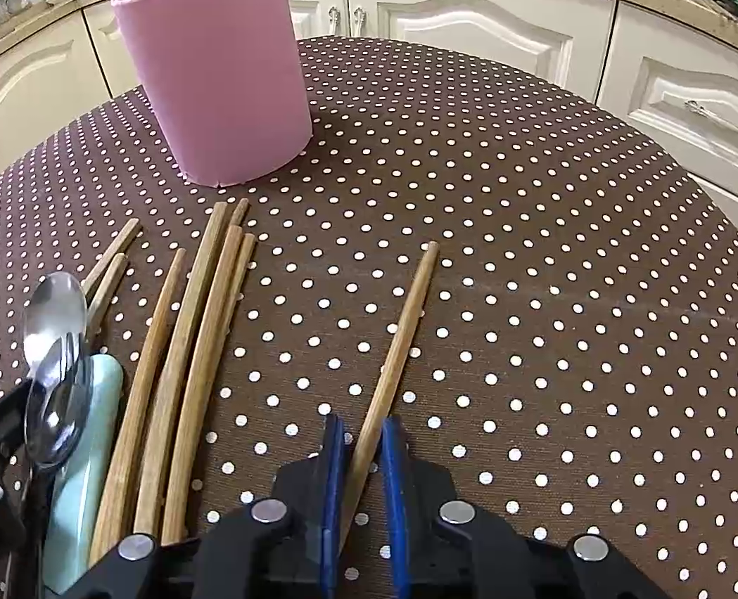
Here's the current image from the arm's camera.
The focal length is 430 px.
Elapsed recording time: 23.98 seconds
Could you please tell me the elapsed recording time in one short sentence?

The elapsed recording time is 23.98 seconds.

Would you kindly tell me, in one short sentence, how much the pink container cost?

I'm sorry, but the photo doesn't show its price.

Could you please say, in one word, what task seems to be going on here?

Sorting

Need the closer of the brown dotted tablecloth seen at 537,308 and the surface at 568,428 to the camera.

surface at 568,428

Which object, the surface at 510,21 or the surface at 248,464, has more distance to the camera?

surface at 510,21

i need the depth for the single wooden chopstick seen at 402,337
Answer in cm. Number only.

14.6

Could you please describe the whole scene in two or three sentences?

A dark gripper with blue-lined jaws is positioned around a slender wooden stick on a round table with a brown, white-dotted cloth. More wooden sticks and some spoon-like utensils lie to the left, and a pink cylindrical container stands toward the back. Cream-coloured cabinets are visible behind the table.

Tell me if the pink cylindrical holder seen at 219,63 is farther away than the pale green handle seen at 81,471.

Yes

